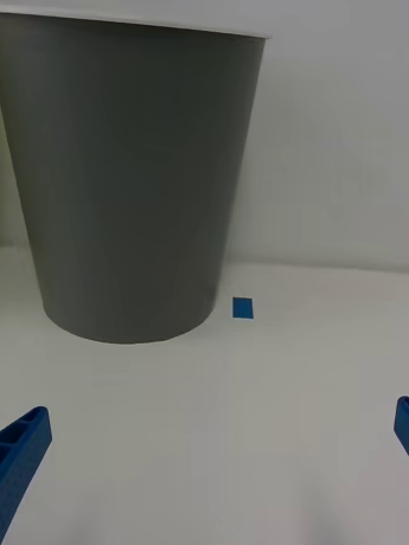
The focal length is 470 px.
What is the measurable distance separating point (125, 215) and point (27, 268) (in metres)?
0.210

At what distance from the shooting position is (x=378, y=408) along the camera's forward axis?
12.85 inches

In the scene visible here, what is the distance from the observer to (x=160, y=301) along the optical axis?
0.365 metres

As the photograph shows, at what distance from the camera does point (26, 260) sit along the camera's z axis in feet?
1.647

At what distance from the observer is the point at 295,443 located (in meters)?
0.291

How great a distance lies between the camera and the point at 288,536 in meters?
0.234

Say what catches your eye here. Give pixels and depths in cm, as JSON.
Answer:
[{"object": "gray bin", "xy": [132, 174], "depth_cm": 30.6}]

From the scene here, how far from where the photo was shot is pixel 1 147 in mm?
483

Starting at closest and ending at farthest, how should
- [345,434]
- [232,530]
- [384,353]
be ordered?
[232,530]
[345,434]
[384,353]

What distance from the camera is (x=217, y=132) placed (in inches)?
12.28

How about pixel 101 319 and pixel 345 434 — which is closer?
pixel 345 434

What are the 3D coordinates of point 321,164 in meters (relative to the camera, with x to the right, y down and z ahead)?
(0.124, -0.115, 0.489)

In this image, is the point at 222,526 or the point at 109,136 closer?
the point at 222,526

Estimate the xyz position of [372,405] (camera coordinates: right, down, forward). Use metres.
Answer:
(0.122, 0.097, 0.329)

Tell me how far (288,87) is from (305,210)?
130 mm

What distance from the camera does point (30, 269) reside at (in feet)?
1.584

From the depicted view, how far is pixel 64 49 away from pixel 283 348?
26.8 centimetres

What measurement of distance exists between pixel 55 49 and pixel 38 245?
151mm
